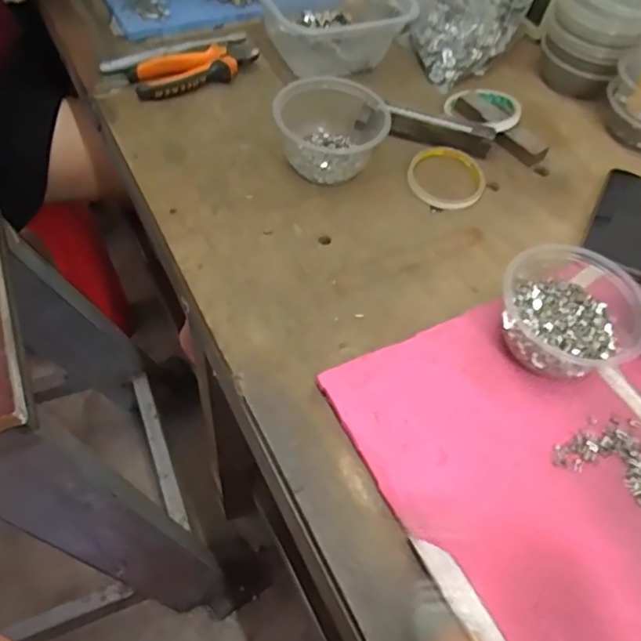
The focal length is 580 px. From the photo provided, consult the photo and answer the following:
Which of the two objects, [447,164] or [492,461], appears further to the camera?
[447,164]

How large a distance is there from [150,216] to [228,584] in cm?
70.4

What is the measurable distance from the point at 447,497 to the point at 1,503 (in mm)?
438

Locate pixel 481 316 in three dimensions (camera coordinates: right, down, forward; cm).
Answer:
(14.3, -0.4, 51.8)

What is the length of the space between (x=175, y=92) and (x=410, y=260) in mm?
328

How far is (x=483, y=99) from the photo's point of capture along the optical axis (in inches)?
27.20

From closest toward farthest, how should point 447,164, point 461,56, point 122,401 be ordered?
point 447,164
point 461,56
point 122,401

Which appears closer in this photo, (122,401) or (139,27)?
(139,27)

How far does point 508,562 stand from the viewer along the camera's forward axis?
0.400 m

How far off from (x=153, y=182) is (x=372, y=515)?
38.7cm

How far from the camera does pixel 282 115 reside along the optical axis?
22.89 inches

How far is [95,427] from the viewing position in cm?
114.9

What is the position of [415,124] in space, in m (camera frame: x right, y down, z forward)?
(0.104, -0.213, 0.636)

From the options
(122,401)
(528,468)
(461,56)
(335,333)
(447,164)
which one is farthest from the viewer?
(122,401)

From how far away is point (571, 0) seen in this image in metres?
0.665

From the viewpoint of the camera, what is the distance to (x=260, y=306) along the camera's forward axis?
1.676 ft

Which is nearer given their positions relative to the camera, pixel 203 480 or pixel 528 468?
pixel 528 468

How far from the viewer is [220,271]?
52.8 cm

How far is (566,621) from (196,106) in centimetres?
59.2

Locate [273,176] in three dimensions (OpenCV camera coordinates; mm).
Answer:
(-48, -149, 604)

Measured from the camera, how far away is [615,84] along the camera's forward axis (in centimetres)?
67.2

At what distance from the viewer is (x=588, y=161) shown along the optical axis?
0.659 meters

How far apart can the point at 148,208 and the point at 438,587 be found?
42.3 centimetres
